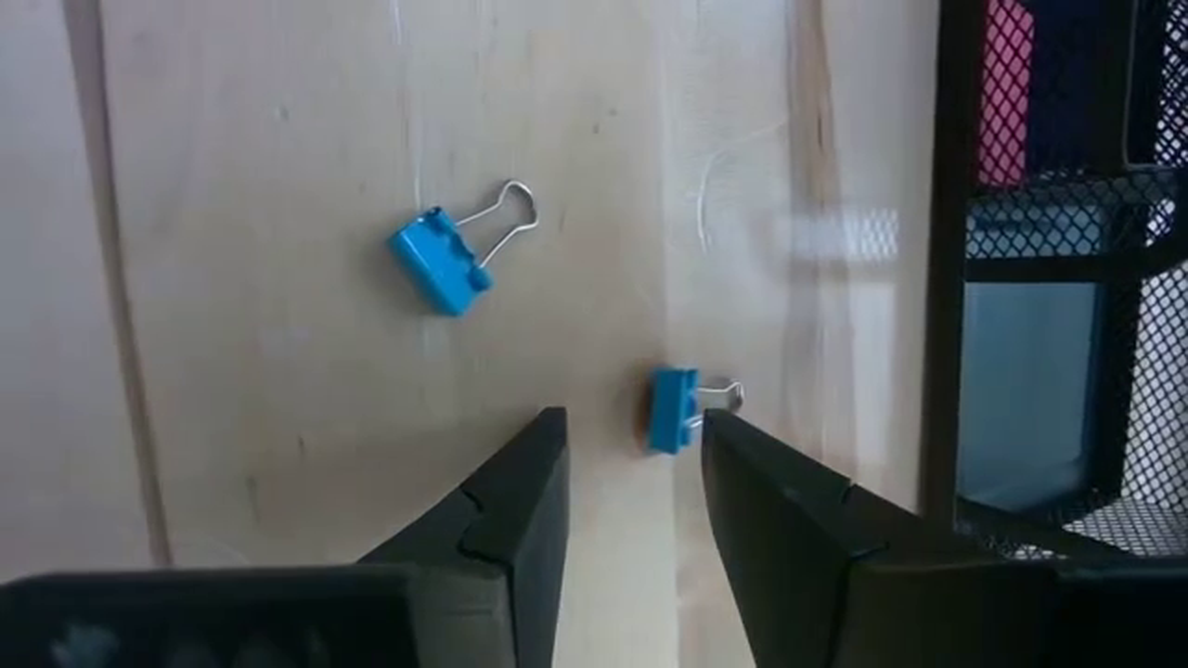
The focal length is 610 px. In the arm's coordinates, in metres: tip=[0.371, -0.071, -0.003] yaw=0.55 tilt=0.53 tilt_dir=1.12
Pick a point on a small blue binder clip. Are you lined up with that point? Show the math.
Small blue binder clip: pixel (671, 409)
Spot straight below the gripper: (628, 423)
Offset right in the image ≈ 0.006 m
Offset up in the image ≈ 0.004 m
Image right, in the arm's axes = (cos(yaw), sin(yaw)) = (cos(0.55), sin(0.55)) = (0.853, 0.523)
Image up, in the arm's axes = (-sin(yaw), cos(yaw)) = (-0.523, 0.853)
Move = offset right × image right + offset up × image up = 0.006 × (0.853, 0.523) + 0.004 × (-0.523, 0.853) = (0.003, 0.007) m
Target = tip + move = (0.371, -0.071) + (0.003, 0.007) = (0.374, -0.064) m
Distance to move = √(0.003² + 0.007²) = 0.008 m
Lined up (within 0.02 m)? 0.008 < 0.02, so yes
